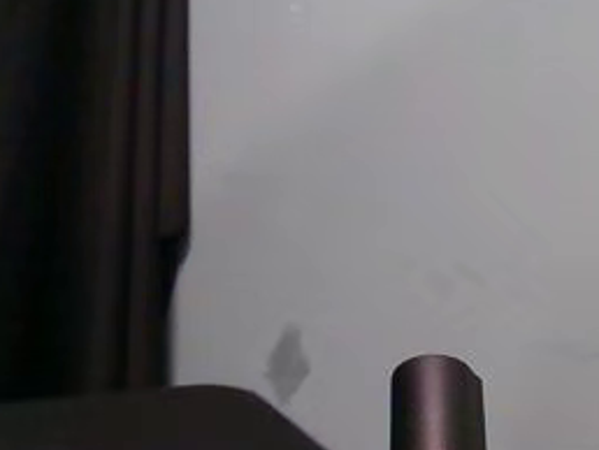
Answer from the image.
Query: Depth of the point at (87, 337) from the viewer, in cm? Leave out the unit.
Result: 84.3
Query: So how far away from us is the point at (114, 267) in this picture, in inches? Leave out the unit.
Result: 33.1
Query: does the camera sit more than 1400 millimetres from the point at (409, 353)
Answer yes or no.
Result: No
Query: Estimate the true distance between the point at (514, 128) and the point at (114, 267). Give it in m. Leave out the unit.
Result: 0.428
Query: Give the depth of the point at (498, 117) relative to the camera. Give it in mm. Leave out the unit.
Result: 552
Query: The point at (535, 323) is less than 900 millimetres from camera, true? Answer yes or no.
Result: Yes
